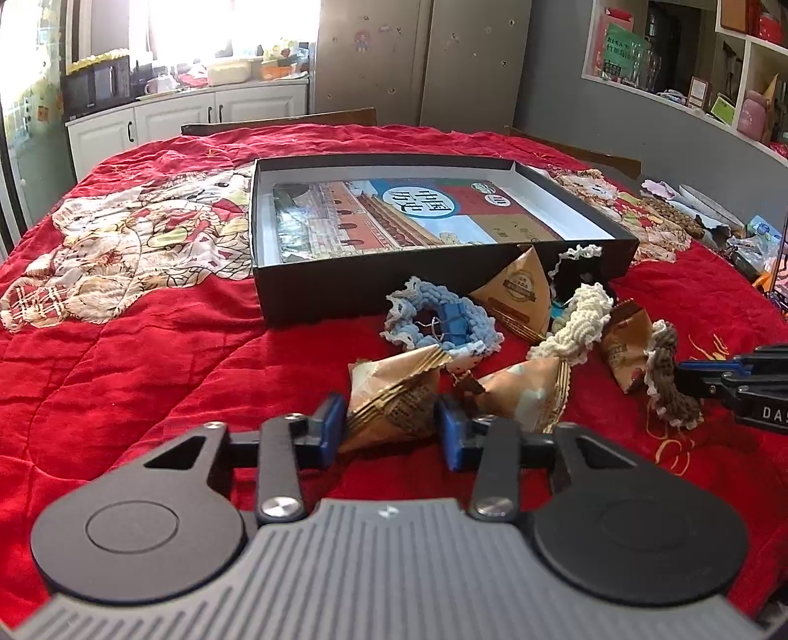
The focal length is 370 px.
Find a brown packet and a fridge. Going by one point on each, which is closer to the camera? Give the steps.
Brown packet: at (392, 392), depth ≈ 13.4 cm
Fridge: at (431, 63), depth ≈ 124.6 cm
Comparison: 13.4 < 124.6
Answer: brown packet
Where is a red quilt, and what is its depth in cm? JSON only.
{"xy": [97, 383], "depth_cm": 15.8}
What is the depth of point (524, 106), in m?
1.449
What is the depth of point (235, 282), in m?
0.237
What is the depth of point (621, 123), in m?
0.982
